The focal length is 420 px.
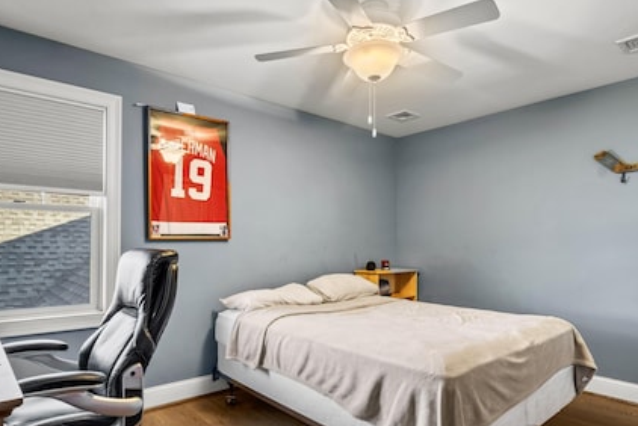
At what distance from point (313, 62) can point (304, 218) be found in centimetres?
154

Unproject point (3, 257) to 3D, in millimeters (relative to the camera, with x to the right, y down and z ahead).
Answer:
(-1950, 285, 2618)

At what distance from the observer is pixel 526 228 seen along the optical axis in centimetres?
379

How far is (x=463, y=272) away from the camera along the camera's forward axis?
4.24 metres

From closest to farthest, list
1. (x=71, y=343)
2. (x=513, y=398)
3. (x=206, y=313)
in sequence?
(x=513, y=398), (x=71, y=343), (x=206, y=313)

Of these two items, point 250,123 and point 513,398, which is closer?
point 513,398

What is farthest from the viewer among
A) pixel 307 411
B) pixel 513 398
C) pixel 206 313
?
pixel 206 313

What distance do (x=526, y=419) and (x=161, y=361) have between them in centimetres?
248

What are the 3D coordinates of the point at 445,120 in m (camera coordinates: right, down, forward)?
(1.30, -0.94, 4.34)

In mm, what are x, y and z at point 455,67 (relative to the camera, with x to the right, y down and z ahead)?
(1001, -1052, 3104)

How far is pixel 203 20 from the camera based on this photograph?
2518 millimetres

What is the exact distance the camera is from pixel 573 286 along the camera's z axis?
11.4ft

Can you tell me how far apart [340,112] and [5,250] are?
2928 mm

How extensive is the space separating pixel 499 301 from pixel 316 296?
1.82m

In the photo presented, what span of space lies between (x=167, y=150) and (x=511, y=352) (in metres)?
2.70

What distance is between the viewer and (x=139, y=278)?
5.96 ft

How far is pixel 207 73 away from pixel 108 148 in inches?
36.5

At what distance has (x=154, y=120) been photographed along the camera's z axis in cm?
319

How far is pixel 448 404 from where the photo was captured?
5.39 feet

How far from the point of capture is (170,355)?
312 centimetres

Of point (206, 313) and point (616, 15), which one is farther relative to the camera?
point (206, 313)

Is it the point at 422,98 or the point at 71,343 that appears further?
the point at 422,98

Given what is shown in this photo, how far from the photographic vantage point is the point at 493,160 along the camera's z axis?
161 inches
